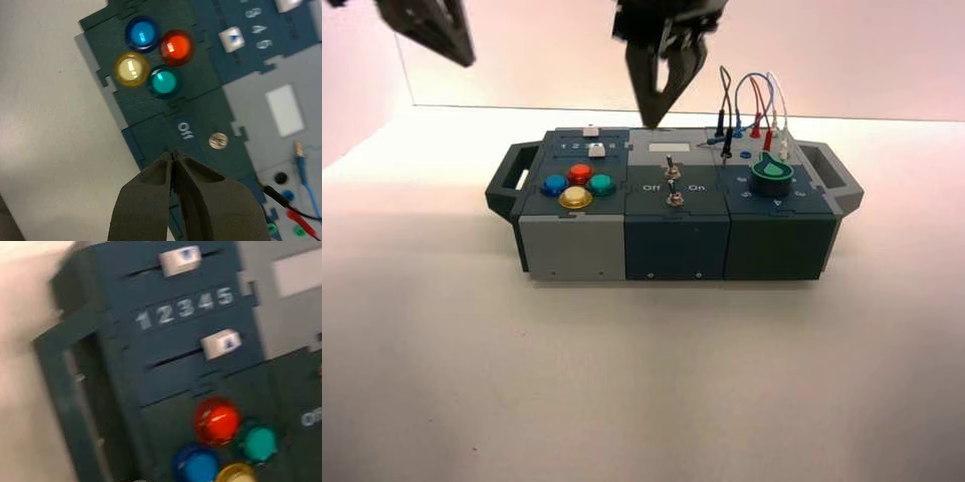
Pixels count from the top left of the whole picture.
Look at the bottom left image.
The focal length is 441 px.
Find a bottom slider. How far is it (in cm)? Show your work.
Location: (221, 344)
Edges: (204, 350), (239, 336)
Apparent size = sqrt((239 - 204)**2 + (350 - 336)**2) = 38 px
True size ~ 2.3 cm
Depth = focal length * true size / apparent size = 441 * 2.3 / 38 = 26.7 cm
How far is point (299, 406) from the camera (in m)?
0.31
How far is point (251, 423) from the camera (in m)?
0.29
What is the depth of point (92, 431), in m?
0.26
